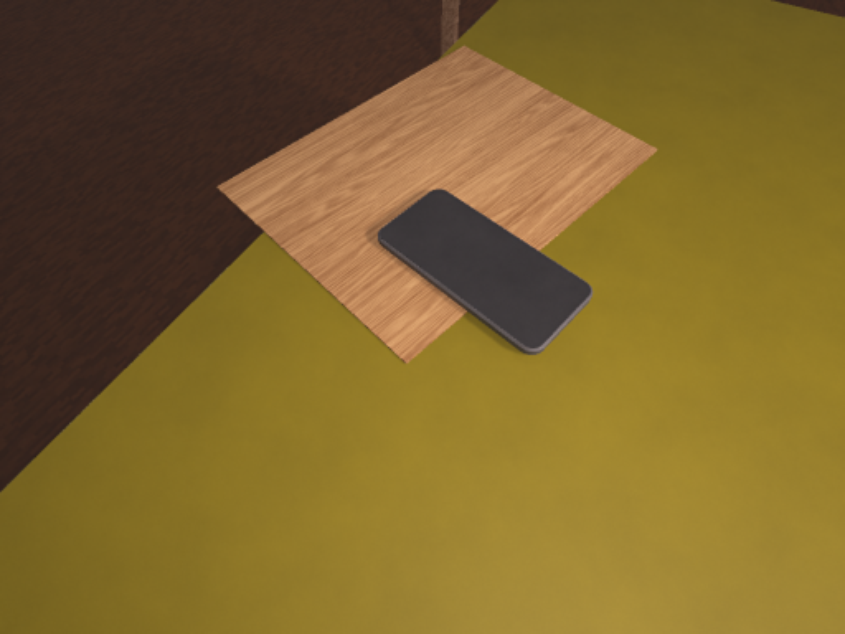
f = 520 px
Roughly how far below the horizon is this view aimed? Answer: roughly 57 degrees
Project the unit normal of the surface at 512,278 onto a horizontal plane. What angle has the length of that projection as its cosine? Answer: roughly 90 degrees
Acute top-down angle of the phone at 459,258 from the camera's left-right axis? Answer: roughly 44 degrees
